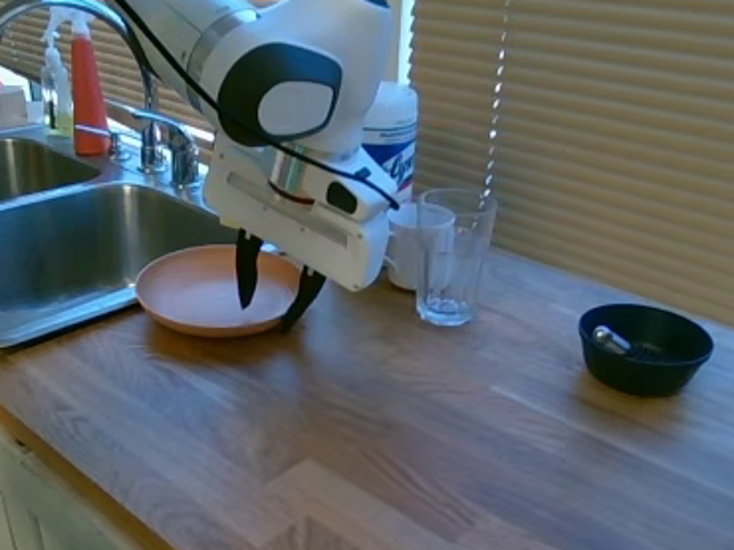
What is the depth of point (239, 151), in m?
0.747
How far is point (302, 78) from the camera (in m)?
0.584
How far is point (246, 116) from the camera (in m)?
0.588
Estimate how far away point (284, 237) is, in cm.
76.3
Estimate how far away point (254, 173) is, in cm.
74.7
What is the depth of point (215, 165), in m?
0.769
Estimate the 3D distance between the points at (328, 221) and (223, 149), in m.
0.128
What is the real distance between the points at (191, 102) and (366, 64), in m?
0.144
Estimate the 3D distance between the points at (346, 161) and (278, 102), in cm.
11.8
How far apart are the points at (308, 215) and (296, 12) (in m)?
0.192
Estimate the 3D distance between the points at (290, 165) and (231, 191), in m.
0.103
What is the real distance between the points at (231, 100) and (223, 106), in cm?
0.8
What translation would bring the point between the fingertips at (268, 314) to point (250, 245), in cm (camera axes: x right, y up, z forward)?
-1.6, 6.7, -4.7
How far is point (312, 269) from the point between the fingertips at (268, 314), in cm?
9.7
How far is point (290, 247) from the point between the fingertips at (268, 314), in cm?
10.5
